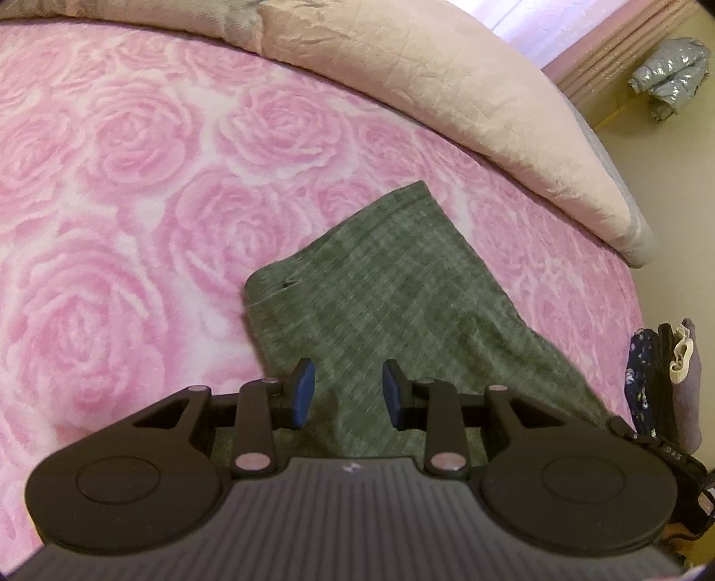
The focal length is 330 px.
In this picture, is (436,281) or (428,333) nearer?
(428,333)

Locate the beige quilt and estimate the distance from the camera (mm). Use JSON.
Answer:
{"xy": [447, 90], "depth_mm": 373}

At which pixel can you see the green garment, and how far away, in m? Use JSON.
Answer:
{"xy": [393, 286], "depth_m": 0.267}

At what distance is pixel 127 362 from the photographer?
0.496 feet

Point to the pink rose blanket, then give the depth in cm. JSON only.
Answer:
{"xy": [133, 188], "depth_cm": 19.0}

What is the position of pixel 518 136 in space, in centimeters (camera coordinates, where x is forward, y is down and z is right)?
(44.1, -23.4, 26.1)

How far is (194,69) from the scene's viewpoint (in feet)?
0.842

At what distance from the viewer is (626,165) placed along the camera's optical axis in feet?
4.250

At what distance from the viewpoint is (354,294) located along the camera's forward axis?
0.246 m

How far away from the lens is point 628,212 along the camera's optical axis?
0.649 m

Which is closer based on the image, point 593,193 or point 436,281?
point 436,281

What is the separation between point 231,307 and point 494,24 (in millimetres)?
1670

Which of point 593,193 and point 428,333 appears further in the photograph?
point 593,193

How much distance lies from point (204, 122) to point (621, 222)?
35.48 inches

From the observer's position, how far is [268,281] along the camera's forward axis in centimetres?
21.4

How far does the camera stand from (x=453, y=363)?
261 millimetres

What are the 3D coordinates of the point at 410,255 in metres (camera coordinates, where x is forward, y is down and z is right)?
(0.293, -0.027, 0.053)

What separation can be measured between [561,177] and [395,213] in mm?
409

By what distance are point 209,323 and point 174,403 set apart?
0.361ft

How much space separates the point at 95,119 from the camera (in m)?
0.186
